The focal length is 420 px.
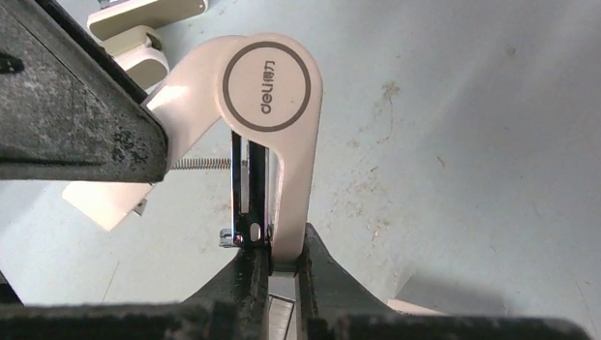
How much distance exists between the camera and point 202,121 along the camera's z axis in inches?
3.93

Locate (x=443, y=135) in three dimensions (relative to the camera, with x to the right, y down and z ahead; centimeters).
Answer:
(8.1, -2.0, 24.1)

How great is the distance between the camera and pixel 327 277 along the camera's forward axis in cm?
9.4

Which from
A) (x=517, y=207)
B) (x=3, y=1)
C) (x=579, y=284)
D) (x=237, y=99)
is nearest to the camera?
(x=3, y=1)

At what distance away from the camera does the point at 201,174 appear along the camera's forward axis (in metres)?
0.282

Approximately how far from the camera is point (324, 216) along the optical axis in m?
0.245

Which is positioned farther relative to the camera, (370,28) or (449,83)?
(370,28)

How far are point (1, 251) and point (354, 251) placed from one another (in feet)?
0.914

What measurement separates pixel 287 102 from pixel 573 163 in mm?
182

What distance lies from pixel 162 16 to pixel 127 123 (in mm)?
277

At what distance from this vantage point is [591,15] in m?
0.239

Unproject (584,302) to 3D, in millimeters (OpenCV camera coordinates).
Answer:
(130, 61, 192)

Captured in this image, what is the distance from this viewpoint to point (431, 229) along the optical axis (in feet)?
0.736

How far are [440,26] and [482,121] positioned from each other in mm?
71

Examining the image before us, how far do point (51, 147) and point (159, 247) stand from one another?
19.8 centimetres

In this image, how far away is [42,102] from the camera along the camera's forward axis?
0.084 m

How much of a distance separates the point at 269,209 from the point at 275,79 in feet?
0.126

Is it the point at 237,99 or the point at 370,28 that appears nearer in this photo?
the point at 237,99

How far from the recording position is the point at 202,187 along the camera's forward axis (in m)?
0.278

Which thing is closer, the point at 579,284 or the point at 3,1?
the point at 3,1

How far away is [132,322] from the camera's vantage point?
0.033m

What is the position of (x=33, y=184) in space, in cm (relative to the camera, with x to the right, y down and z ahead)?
(-21.8, 1.2, 33.0)

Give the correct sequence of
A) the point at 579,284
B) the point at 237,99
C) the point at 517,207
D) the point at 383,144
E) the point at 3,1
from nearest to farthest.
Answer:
the point at 3,1
the point at 237,99
the point at 579,284
the point at 517,207
the point at 383,144
